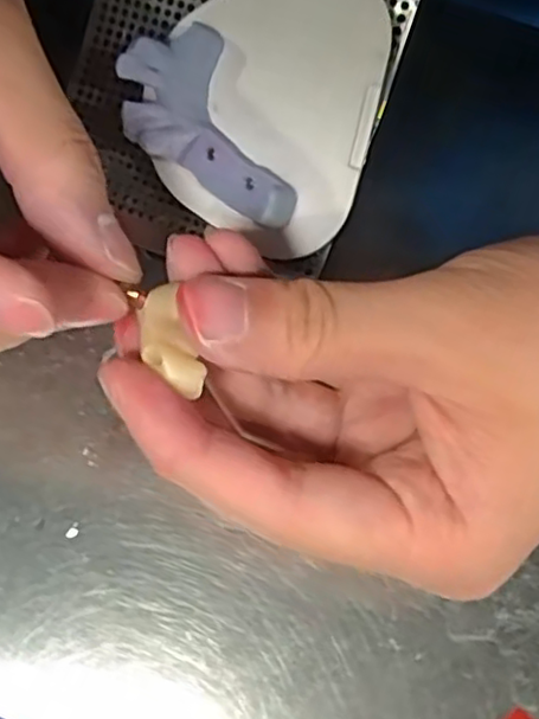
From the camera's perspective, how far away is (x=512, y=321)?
0.507ft

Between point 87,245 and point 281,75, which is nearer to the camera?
point 87,245

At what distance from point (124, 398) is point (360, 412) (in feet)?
0.223

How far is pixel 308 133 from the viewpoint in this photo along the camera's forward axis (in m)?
0.222

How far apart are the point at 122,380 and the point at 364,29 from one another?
13.0 cm

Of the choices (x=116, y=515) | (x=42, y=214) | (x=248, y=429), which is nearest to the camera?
(x=42, y=214)

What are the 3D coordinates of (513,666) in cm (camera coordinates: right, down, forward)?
(6.5, 8.1, 20.1)

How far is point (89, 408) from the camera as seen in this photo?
0.220 m

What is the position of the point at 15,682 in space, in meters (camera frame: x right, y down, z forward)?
(-0.067, 0.085, 0.193)

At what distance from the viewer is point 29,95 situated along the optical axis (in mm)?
157

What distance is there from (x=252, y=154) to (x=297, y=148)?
1.4 cm

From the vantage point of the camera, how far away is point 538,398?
0.156 metres

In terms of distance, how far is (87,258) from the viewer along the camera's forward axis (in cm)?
15.5

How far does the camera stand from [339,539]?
0.157 m

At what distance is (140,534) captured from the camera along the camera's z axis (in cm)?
20.9

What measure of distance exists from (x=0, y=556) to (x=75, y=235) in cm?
10.0

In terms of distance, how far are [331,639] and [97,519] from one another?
72 millimetres

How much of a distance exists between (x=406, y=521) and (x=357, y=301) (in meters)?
0.047

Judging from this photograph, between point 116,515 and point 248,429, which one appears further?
point 116,515

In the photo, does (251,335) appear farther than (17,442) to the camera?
No

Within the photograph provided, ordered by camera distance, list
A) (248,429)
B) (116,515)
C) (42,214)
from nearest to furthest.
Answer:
(42,214) → (248,429) → (116,515)

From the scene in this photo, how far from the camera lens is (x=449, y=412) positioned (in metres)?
0.166

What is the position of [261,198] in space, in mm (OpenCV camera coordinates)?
(-3, -46, 217)
